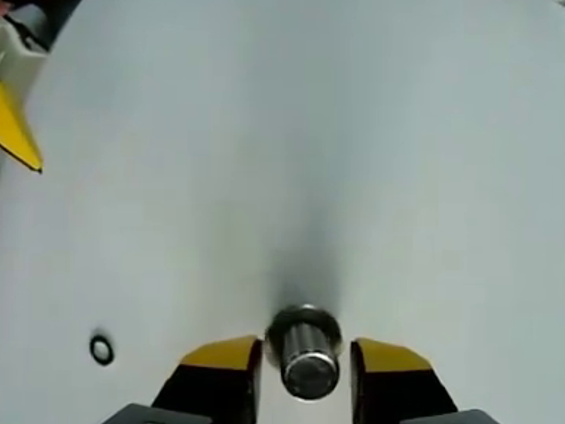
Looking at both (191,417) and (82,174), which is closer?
(191,417)

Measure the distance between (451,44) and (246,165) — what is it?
7.01 inches

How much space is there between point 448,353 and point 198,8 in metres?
0.289

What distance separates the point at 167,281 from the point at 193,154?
7.2 centimetres

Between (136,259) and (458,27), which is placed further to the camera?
(458,27)

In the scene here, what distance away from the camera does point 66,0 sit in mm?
459

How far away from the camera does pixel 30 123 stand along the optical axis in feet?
0.606

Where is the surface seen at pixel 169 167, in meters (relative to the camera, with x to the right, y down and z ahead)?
(-0.065, -0.025, 0.169)

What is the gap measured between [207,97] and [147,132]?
1.69 inches

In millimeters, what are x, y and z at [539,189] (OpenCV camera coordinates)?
(176, -15, 160)

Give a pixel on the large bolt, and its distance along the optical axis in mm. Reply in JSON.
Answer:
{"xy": [306, 354], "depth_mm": 86}

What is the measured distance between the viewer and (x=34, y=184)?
0.172m

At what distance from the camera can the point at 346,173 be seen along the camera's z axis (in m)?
0.165

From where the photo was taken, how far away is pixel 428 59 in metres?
0.181

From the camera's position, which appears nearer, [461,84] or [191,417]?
[191,417]

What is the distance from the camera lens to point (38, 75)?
0.642ft

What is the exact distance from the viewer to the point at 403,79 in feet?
0.580

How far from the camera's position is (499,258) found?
5.99 inches
